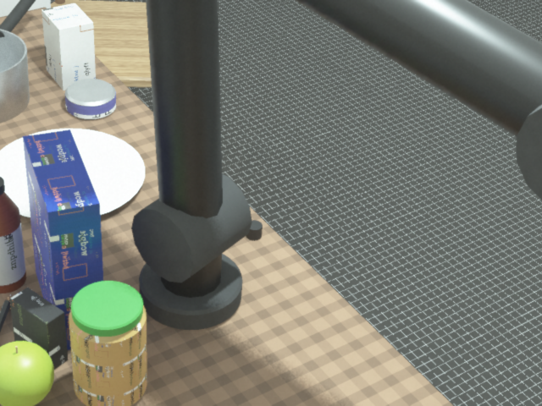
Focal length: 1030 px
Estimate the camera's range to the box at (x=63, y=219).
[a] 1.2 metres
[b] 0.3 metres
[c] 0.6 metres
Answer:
a
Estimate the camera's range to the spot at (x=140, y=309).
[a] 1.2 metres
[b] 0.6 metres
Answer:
a
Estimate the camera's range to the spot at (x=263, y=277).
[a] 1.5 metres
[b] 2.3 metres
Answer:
a
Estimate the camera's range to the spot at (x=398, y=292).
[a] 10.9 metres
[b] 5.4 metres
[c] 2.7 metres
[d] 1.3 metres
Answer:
c
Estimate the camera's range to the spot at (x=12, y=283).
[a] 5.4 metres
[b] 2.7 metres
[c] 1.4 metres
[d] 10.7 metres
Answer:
c
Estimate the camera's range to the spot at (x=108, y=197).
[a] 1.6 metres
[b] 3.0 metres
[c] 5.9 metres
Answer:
a
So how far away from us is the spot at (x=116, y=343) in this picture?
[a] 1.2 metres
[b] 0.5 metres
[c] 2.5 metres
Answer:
a
